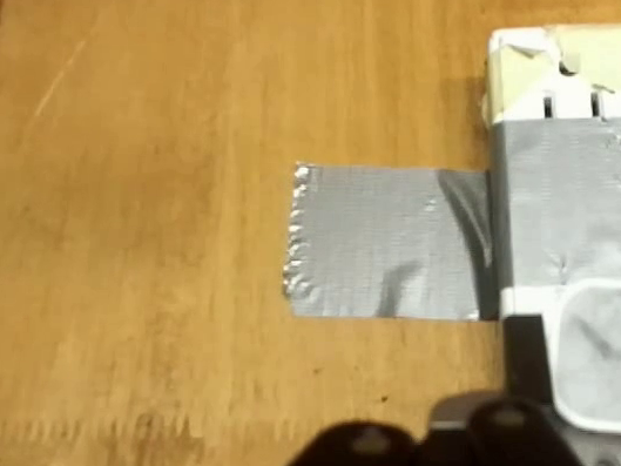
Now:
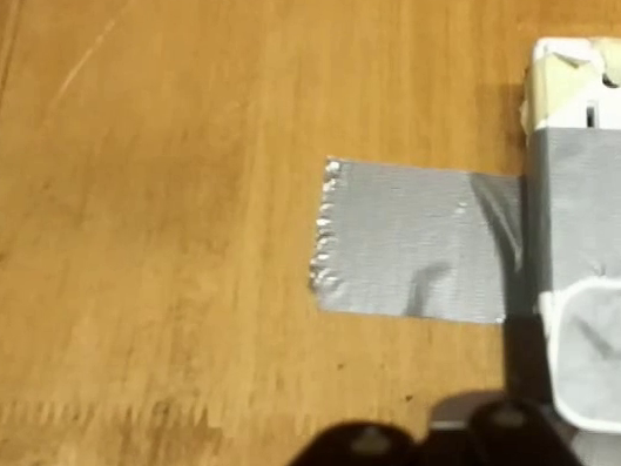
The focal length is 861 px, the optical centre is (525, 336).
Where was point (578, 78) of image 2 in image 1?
[533, 68]
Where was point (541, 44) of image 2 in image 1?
[496, 36]
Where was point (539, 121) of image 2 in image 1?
[496, 115]
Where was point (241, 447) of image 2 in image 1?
[222, 456]
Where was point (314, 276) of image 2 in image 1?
[287, 283]
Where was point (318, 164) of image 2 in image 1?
[288, 171]
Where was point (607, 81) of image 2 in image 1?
[563, 70]
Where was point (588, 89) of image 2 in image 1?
[544, 79]
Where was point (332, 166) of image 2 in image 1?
[301, 171]
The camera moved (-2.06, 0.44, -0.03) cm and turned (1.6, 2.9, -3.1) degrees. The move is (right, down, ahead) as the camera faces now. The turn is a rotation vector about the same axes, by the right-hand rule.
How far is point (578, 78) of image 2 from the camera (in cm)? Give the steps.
Same point in image 1: (533, 68)
Lens distortion: small
Without the rotation = (533, 68) rotated by (-1.6, -2.9, 3.1) degrees = (503, 94)
Disparity in x = 503 - 578 = -75 px
Pixels from centre = 503 - 525 = -22 px
Depth = (focal length · move right - pixels from centre · move ahead) / disparity = (861 · (-2.06) - (-22) · (-0.03)) / (-75) = (-1773.66 - 0.66) / (-75) = -1774.32 / (-75) = 23.7 cm
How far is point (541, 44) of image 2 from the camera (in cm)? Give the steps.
Same point in image 1: (496, 36)
Lens distortion: small
Without the rotation = (496, 36) rotated by (-1.6, -2.9, 3.1) degrees = (468, 60)
Disparity in x = 468 - 541 = -73 px
Pixels from centre = 468 - 525 = -57 px
Depth = (focal length · move right - pixels from centre · move ahead) / disparity = (861 · (-2.06) - (-57) · (-0.03)) / (-73) = (-1773.66 - 1.71) / (-73) = -1775.37 / (-73) = 24.3 cm
